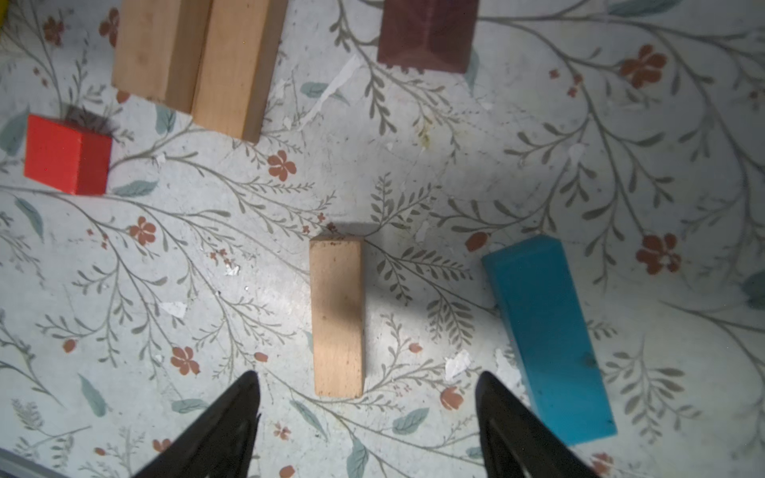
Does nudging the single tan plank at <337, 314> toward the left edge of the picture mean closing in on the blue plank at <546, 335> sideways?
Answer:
no
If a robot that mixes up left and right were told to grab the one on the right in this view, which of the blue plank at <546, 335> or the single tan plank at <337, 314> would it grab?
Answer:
the single tan plank
